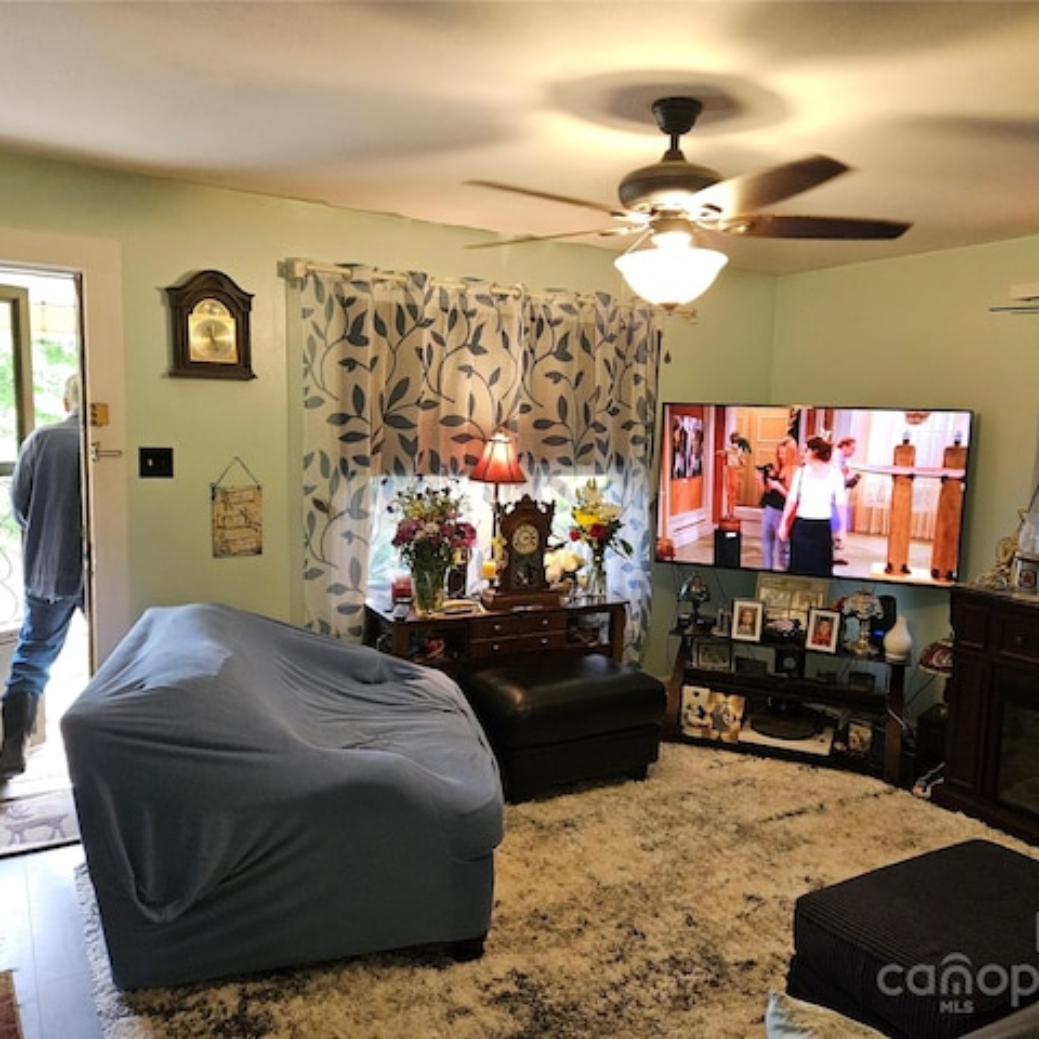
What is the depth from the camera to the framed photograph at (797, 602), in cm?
408.2
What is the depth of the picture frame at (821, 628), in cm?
385.2
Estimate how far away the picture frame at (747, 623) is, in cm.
399.0
